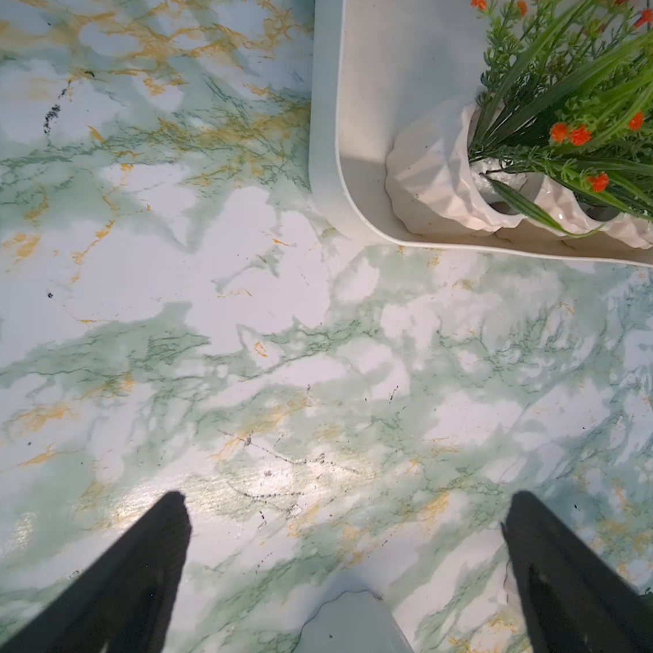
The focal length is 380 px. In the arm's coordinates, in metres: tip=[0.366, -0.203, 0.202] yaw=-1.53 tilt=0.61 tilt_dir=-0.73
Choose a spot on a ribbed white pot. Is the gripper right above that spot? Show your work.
Ribbed white pot: at (442, 196)
Where the gripper would land: (220, 364)
Gap right in the picture ≈ 0.131 m
Gap up in the picture ≈ 0.103 m
Picture right, in the arm's axes = (cos(yaw), sin(yaw)) = (cos(-1.53), sin(-1.53)) = (0.041, -0.999)
Picture up, in the arm's axes = (-sin(yaw), cos(yaw)) = (0.999, 0.041)
Move = gap right × picture right + gap up × picture up = 0.131 × (0.041, -0.999) + 0.103 × (0.999, 0.041) = (0.108, -0.127) m
New position = tip + move = (0.366, -0.203) + (0.108, -0.127) = (0.474, -0.330) m
Distance to move = √(0.108² + (-0.127)²) = 0.167 m
Lined up (within 0.02 m)? 0.167 ≥ 0.02, so no
